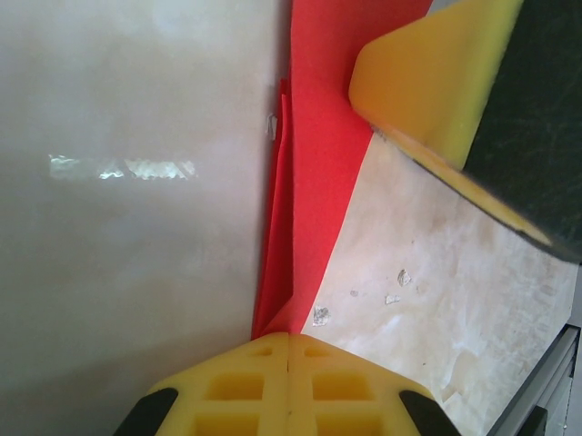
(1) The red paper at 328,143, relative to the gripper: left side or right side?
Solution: right
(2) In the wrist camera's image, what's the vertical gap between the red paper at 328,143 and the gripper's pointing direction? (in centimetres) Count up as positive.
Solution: 5
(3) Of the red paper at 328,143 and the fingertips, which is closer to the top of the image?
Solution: the red paper at 328,143
